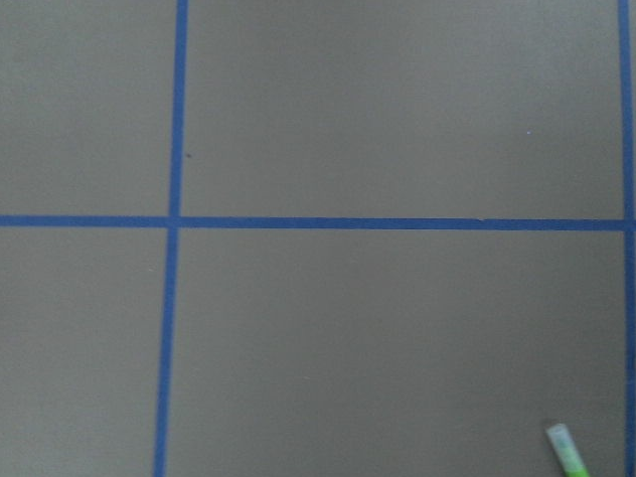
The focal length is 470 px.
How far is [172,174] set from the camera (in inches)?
15.98

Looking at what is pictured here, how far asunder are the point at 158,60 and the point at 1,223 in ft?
0.638

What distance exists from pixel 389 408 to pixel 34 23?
0.457 m

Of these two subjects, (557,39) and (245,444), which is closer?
(245,444)

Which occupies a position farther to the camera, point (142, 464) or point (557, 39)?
point (557, 39)

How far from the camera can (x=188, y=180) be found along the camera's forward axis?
1.332 ft

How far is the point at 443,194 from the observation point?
413mm

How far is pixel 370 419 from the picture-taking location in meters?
0.400

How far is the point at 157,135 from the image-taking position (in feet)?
1.336

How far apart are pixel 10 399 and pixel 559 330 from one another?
18.66 inches

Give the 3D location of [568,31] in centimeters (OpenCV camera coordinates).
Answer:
(22.9, -18.9, 42.7)

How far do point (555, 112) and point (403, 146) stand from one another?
143mm

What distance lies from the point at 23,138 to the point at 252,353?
27.1 cm

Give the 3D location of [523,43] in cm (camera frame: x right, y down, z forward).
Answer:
(18.7, -17.7, 42.5)

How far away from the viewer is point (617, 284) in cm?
41.4

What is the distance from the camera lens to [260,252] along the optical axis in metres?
0.405

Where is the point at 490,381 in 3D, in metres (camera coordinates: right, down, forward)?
(0.150, 0.125, 0.405)

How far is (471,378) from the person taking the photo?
404mm

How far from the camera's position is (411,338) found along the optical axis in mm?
405

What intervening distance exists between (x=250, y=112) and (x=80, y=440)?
315mm
